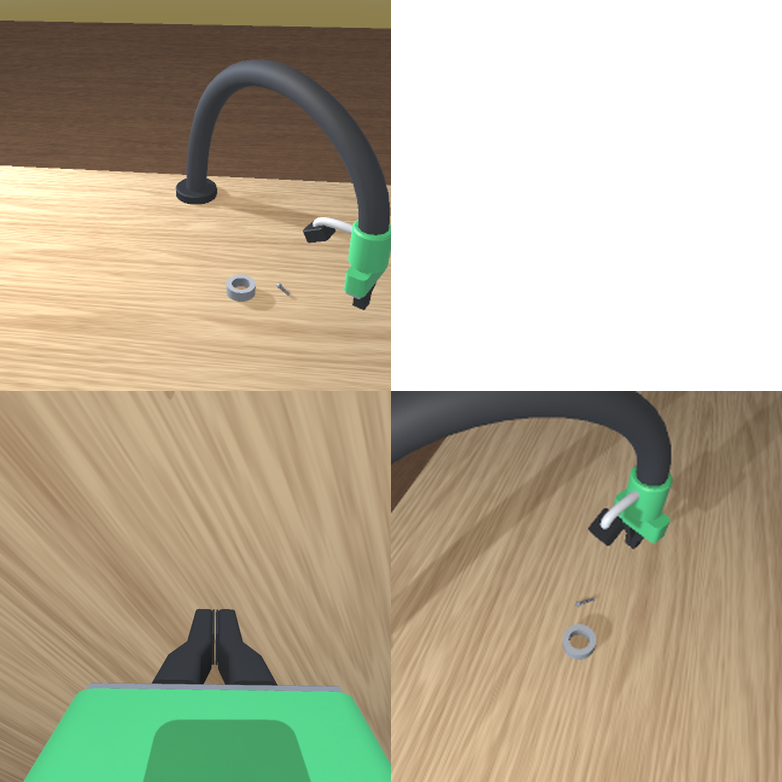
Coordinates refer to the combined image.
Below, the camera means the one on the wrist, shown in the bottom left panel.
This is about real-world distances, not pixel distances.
Next, the distance between the point at <347, 556> and the point at <214, 543>. Round it.
0.08 meters
By how much does the camera's distance to the point at <347, 556> exceed its distance to the point at <147, 396>? Round it.
0.03 meters
Checking: how far is the point at <18, 698> from my camera right now? Round it.
0.21 meters
Give the depth of the point at <214, 543> relative to the camera. Round it.
0.13 meters
When you look at this photo, can you tell me which of the two, the point at <158, 413> or the point at <78, 525>, is positioned farther away from the camera that took it?
the point at <78, 525>
How far would I have to move to get from the point at <158, 413> to the point at <18, 698> in a straight line? Round it.
0.25 meters
Could you tell me how far apart the point at <63, 571> and the point at <147, 396> really are? Round it.
0.11 meters
